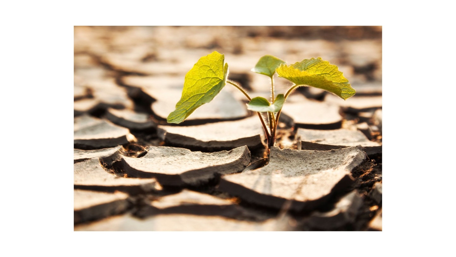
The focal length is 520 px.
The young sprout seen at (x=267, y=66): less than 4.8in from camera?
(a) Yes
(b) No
(b)
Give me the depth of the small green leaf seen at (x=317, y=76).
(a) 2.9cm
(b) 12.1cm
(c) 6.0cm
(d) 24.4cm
(d)
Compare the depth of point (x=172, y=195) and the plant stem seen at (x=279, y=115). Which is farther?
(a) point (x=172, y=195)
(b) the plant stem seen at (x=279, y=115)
(b)
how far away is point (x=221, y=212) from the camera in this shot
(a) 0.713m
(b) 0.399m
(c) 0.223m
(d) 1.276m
(c)
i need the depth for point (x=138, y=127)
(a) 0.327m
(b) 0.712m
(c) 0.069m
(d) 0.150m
(a)
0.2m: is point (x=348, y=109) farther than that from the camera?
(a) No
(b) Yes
(b)
